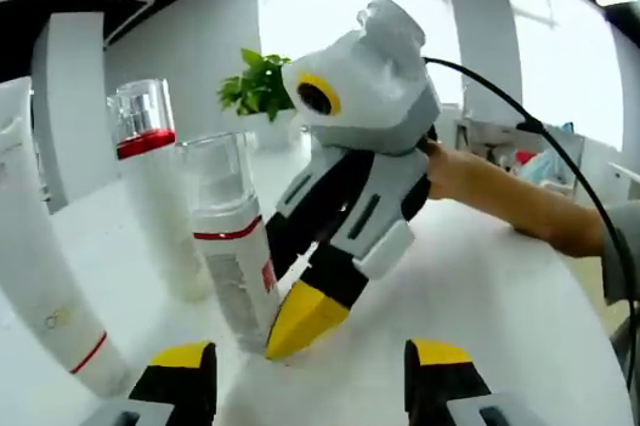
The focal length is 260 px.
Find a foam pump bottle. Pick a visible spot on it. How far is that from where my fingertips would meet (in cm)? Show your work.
Where the fingertips would meet: pixel (299, 325), depth ≈ 12.4 cm
Foam pump bottle: pixel (236, 248), depth ≈ 11.2 cm
Ahead = object depth - fingertip depth = 11.2 - 12.4 = -1.2 cm
Right of the fingertips ≈ -2.8 cm
Down from the fingertips ≈ -4.1 cm
Total distance = √(ahead² + right² + down²) = √((-1.2)² + (-2.8)² + (-4.1)²) = 5.1 cm
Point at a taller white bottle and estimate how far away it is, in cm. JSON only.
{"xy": [162, 193], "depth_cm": 15.4}
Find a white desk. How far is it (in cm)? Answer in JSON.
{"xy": [511, 321], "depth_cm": 12.3}
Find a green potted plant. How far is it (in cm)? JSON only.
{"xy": [258, 83], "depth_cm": 73.5}
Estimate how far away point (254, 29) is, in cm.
176.6
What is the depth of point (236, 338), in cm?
14.4
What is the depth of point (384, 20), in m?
0.087
